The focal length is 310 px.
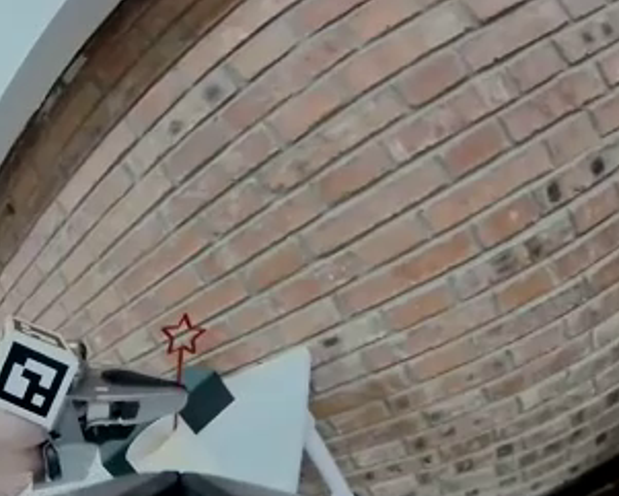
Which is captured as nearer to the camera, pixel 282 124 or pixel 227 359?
pixel 282 124

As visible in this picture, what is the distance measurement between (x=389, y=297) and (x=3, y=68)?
758 millimetres

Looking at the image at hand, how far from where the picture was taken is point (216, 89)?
489 millimetres

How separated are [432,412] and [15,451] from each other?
681mm

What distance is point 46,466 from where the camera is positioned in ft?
0.532

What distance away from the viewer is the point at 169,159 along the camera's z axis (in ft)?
1.672

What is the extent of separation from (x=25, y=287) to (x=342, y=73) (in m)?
0.837

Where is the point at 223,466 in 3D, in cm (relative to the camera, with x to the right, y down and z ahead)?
(-9.2, 27.9, 32.8)

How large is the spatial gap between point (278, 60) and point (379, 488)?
88.2 centimetres

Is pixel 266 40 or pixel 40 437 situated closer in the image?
pixel 40 437

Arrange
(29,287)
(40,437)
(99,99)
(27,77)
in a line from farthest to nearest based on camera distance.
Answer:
1. (29,287)
2. (99,99)
3. (27,77)
4. (40,437)

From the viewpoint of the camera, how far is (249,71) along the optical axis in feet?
1.587

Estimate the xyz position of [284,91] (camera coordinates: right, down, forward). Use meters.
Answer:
(-0.026, -0.242, 0.490)

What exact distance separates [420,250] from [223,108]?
382 mm

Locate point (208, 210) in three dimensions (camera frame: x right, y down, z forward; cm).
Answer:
(-16.7, -6.8, 52.6)

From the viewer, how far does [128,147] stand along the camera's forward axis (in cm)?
50.4

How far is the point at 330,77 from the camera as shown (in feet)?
1.593

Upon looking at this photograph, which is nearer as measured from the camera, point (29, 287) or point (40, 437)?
point (40, 437)

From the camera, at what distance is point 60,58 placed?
0.406 metres

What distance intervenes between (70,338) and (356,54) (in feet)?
2.740

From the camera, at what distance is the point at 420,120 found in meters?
0.495

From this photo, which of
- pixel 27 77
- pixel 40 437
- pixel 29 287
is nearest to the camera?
pixel 40 437

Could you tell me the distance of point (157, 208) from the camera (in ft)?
1.726
